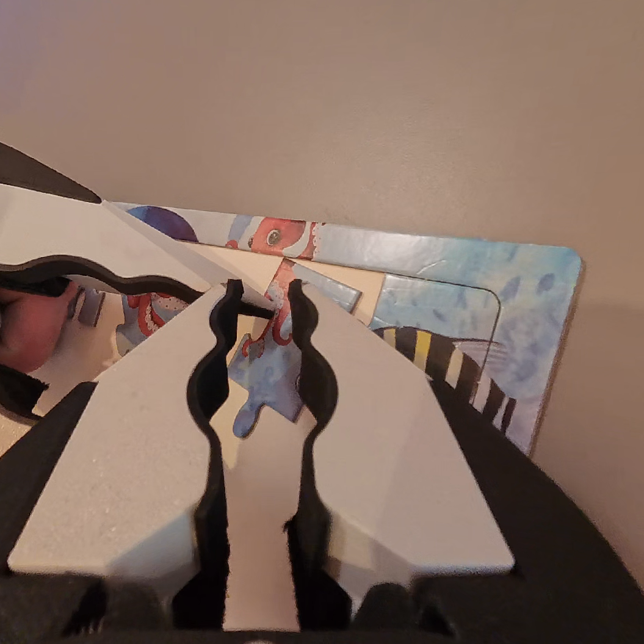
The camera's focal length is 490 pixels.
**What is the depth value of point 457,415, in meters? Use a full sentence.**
Along the camera's viewing axis, point 457,415 is 0.090 meters out.

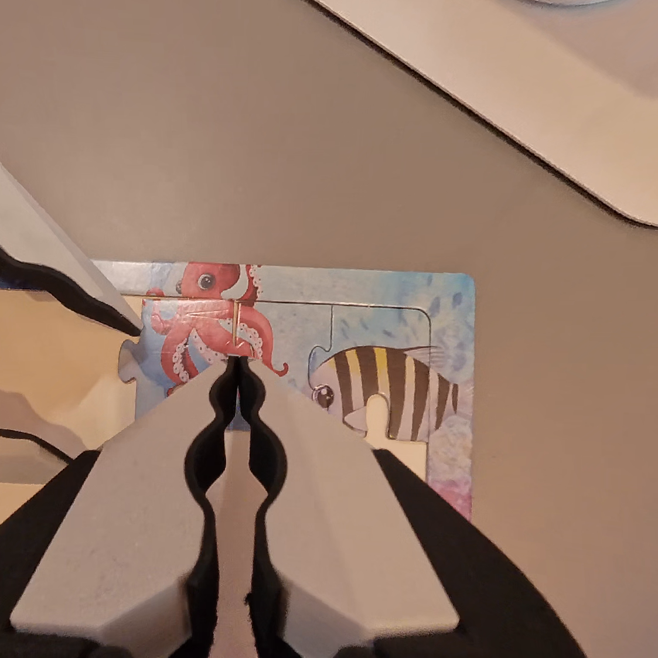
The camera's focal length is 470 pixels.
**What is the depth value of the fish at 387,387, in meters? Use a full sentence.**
Along the camera's viewing axis, the fish at 387,387 is 0.171 meters out.

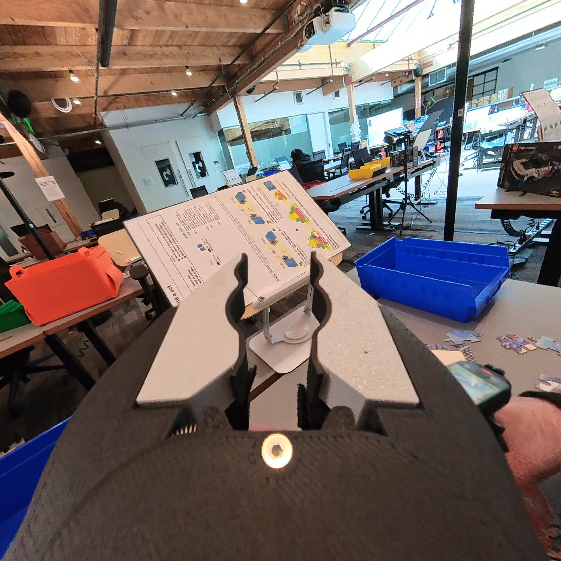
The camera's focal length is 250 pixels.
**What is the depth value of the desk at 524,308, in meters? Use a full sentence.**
Along the camera's viewing axis, the desk at 524,308 is 0.540 meters out.

